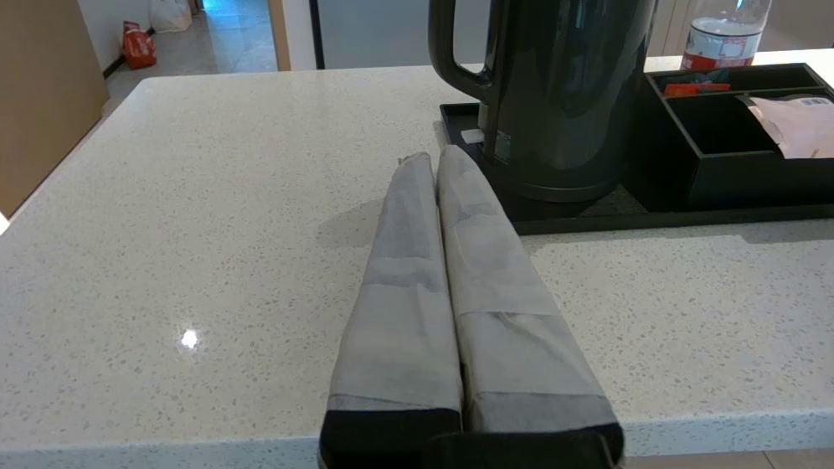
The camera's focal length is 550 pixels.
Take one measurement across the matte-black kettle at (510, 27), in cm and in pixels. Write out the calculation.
Actual span ≈ 18.3 cm
Endpoints: (429, 9), (644, 57)
Span in the image = √((644 - 429)² + (57 - 9)²) = 220 px
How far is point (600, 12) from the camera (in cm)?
41.6
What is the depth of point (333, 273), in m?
0.441
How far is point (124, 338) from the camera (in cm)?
39.2
